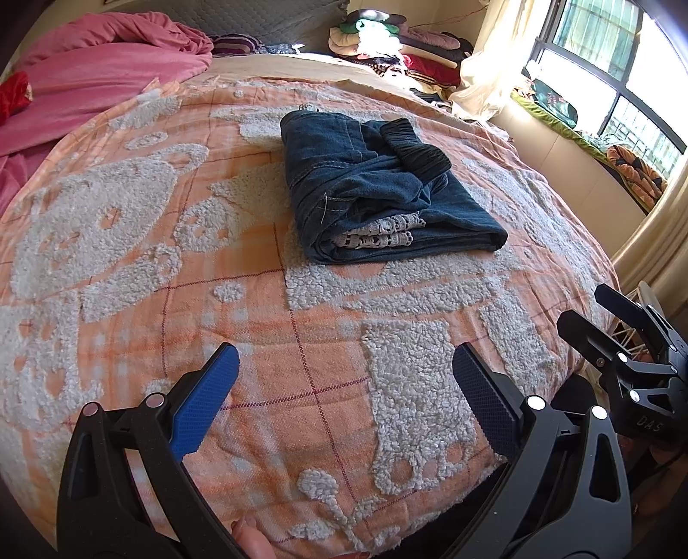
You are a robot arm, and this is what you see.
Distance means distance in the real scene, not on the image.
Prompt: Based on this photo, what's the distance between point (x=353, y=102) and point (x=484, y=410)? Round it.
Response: 58 cm

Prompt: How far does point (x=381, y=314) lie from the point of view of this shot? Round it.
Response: 16 cm

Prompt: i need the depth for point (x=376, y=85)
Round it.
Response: 76 cm

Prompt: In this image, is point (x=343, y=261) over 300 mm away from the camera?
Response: no

